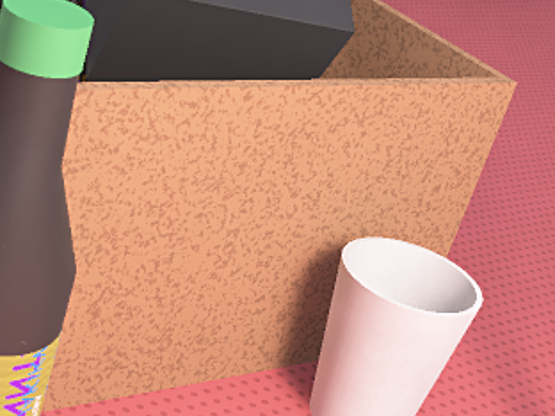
Q1. Find the distance between the point at (538, 402) and the cup at (388, 338). Report lengths in centimetres. Answer in a sentence.
A1. The actual distance between the point at (538, 402) and the cup at (388, 338) is close to 17.0 centimetres.

Q2. Quick one: depth of the point at (538, 402) in centimetres? Answer in a sentence.
A2. Looking through the camera, the point at (538, 402) is about 76.2 centimetres away.

Q3. The point at (324, 180) is how far from the camera in centimetres? Answer in a sentence.
A3. The range from the camera to the point at (324, 180) is 65.3 centimetres.

Q4. Between the point at (255, 338) and the point at (385, 68), what's the distance in centimetres? Answer in a sentence.
A4. The segment joining the point at (255, 338) and the point at (385, 68) has a length of 18.9 centimetres.

Q5. Where along the depth axis is the cup at (388, 338), counting from the camera in centimetres? Answer in a sentence.
A5. The camera's distance to the cup at (388, 338) comes out to 63.0 centimetres.

Q6. Say the depth of the point at (43, 271). Report lengths in centimetres. Answer in a sentence.
A6. The range from the camera to the point at (43, 271) is 43.8 centimetres.

Q7. At what distance from the camera does the point at (459, 192) appear in centimetres? Answer in a sentence.
A7. The point at (459, 192) appears at a camera distance of 72.9 centimetres.

Q8. I'd like the distance from the camera to the point at (385, 68). Report lengths in centimetres. Answer in a sentence.
A8. In camera coordinates, the point at (385, 68) has a depth of 77.1 centimetres.

